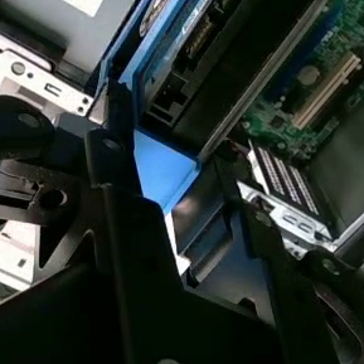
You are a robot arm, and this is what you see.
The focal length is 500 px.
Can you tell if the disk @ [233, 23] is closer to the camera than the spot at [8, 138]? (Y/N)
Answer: N
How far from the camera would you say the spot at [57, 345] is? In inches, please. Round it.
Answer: I'd estimate 3in.
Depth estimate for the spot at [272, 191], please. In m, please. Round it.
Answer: Somewhere near 0.43m.
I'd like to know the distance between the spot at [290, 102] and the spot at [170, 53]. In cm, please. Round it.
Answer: That's roughly 38cm.
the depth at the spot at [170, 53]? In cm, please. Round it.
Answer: I'd estimate 14cm.
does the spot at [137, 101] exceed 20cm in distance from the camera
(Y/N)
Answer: N
